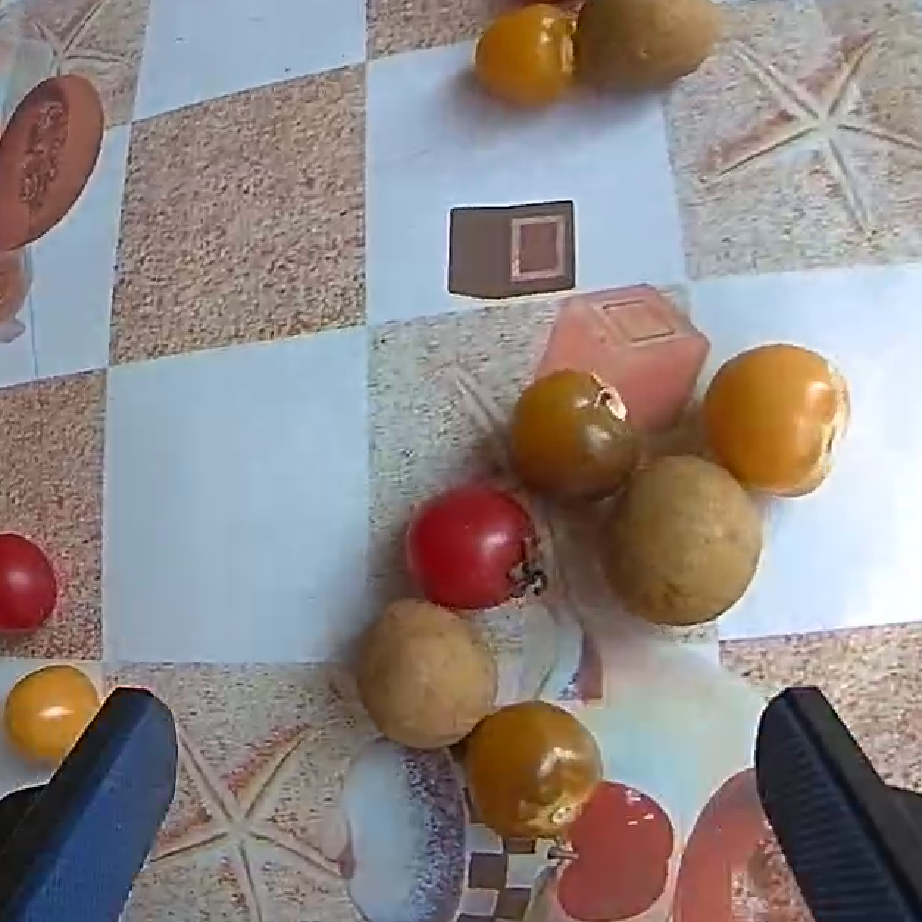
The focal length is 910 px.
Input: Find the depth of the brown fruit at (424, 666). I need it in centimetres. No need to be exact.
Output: 14 centimeters.
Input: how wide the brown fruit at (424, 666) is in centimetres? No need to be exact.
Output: 2 centimeters.
